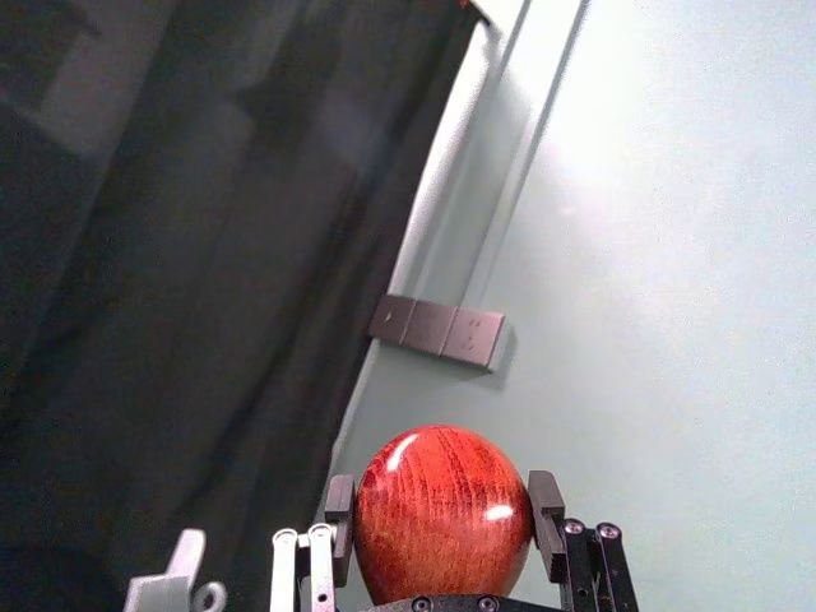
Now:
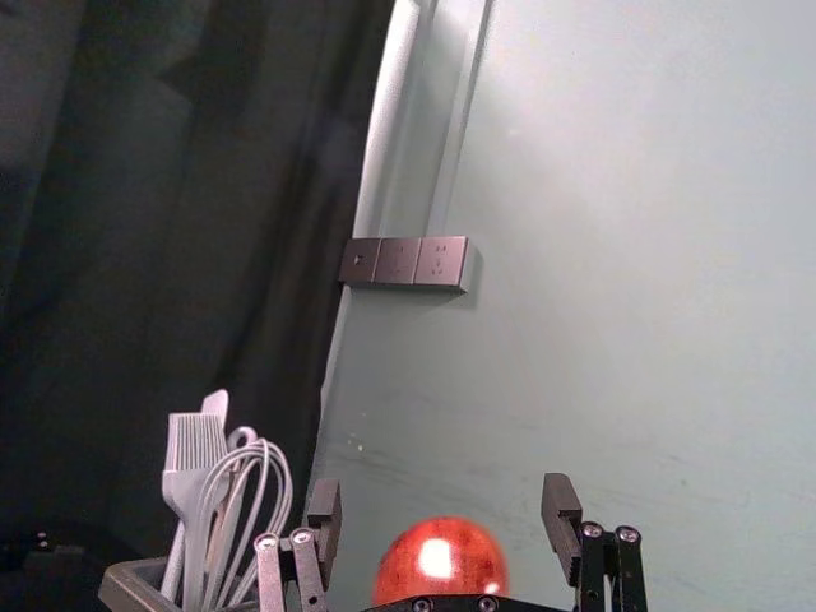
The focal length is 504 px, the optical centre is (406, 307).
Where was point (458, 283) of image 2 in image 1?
[487, 363]
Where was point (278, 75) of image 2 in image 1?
[336, 126]
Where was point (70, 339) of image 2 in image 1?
[94, 370]
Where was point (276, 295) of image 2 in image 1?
[302, 343]
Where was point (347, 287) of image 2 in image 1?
[375, 343]
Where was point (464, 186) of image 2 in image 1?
[508, 260]
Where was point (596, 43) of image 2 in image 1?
[665, 134]
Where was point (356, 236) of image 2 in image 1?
[391, 293]
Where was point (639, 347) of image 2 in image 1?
[669, 471]
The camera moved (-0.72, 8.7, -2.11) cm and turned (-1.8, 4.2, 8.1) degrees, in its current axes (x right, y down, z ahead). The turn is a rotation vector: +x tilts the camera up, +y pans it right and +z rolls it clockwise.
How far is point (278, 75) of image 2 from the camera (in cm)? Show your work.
Same point in image 1: (336, 126)
Lens distortion: small
Without the rotation = (336, 126) rotated by (1.8, -4.2, -8.1) degrees = (270, 120)
Shift in y = 120 - 75 = 45 px
Pixels from centre = 120 - 307 = -187 px
Depth = (focal length * move down - pixels from centre * move ahead) / shift = (504 * 8.7 - (-187) * (-2.11)) / 45 = (4384.8 - 394.57) / 45 = 3990.23 / 45 = 88.7 cm
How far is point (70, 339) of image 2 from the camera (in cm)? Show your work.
Same point in image 1: (94, 370)
Lens distortion: small
Without the rotation = (94, 370) rotated by (1.8, -4.2, -8.1) degrees = (54, 405)
Shift in y = 405 - 339 = 66 px
Pixels from centre = 405 - 307 = 98 px
Depth = (focal length * move down - pixels from centre * move ahead) / shift = (504 * 8.7 - 98 * (-2.11)) / 66 = (4384.8 - (-206.78)) / 66 = 4591.58 / 66 = 69.6 cm
